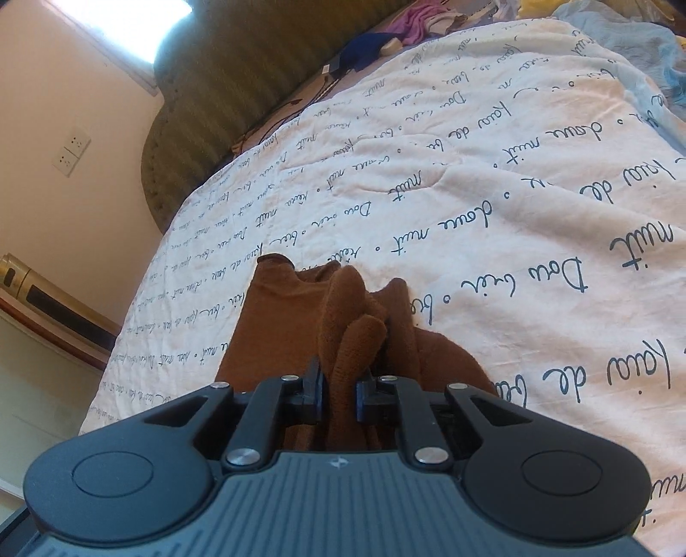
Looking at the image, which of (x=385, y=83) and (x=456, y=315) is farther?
(x=385, y=83)

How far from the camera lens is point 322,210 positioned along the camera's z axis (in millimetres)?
368

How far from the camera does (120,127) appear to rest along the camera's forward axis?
865 millimetres

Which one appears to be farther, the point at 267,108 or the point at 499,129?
the point at 267,108

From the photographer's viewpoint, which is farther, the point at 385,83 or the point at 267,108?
the point at 267,108

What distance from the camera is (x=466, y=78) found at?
307 mm

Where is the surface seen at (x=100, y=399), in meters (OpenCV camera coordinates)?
(-0.534, 0.251, 0.540)

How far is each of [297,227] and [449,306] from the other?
0.237m

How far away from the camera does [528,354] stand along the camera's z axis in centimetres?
14.6

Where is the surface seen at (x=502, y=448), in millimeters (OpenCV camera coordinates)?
(35, 34, 55)

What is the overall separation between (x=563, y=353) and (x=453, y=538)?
5.30 inches

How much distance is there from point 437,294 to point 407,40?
2.755 feet

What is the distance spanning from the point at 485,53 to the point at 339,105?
24.9cm

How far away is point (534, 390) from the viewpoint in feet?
0.439

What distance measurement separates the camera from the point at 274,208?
44.4 centimetres

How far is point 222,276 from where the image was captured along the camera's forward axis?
44.4 centimetres

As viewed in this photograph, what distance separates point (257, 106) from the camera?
104.1cm

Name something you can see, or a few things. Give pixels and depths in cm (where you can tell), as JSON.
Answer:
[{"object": "brown cloth", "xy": [352, 338]}, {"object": "padded green headboard", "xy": [240, 94], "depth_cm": 99.0}]
